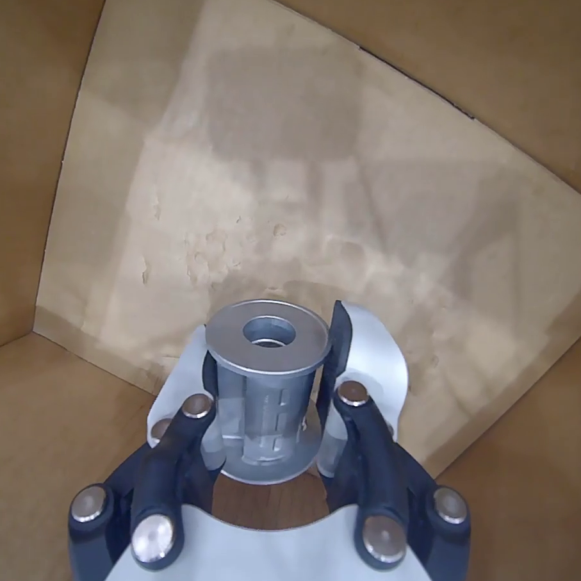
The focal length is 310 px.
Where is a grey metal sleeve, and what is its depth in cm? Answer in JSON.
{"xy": [264, 385], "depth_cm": 10.1}
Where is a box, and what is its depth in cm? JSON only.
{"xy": [331, 166], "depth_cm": 14.5}
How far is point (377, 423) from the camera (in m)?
0.079
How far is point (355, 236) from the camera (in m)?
0.155
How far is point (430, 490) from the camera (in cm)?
7.1
